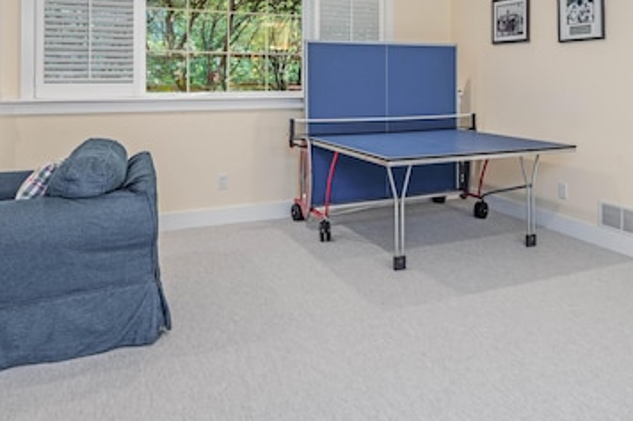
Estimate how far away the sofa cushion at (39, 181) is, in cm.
276.0
